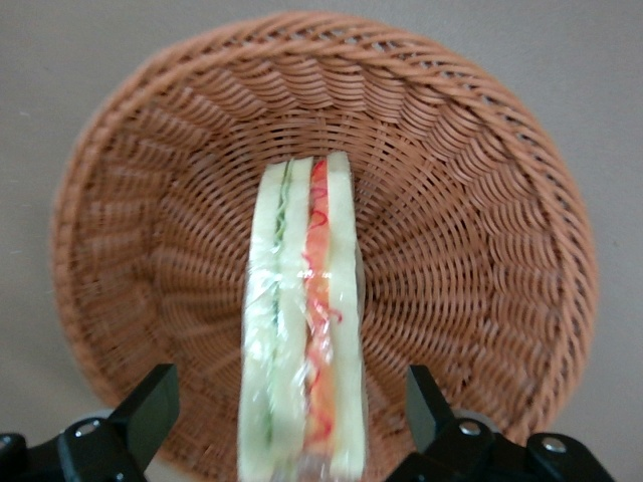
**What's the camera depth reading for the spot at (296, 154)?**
~22.9 cm

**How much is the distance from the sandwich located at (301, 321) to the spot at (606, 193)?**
~20.0 cm

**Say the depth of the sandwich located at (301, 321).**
~15.7 cm

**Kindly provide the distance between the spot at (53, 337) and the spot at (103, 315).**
~10.0 cm

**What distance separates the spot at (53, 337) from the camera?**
~30.2 cm

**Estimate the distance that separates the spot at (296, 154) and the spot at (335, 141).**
~2.4 cm

